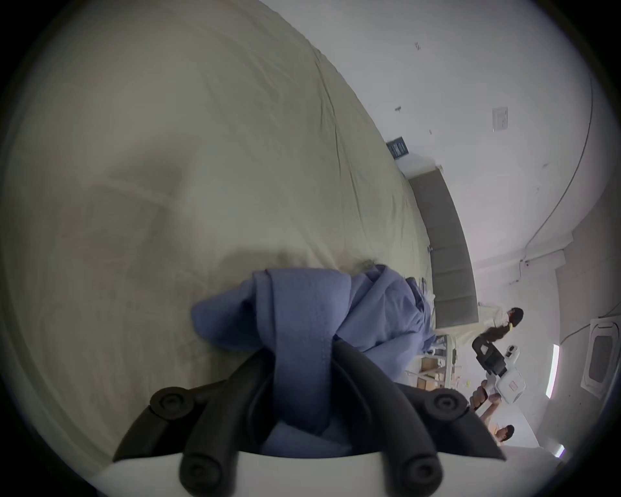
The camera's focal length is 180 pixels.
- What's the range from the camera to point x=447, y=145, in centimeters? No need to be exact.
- Somewhere near 96 centimeters.
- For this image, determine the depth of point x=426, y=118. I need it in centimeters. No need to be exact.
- Looks like 82 centimeters.
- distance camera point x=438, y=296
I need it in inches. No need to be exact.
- Depth: 38 inches.
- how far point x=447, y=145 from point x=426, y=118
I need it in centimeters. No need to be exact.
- 31 centimeters
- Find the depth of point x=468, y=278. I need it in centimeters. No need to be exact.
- That's 86 centimeters.
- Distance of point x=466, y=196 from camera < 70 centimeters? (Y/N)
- N.
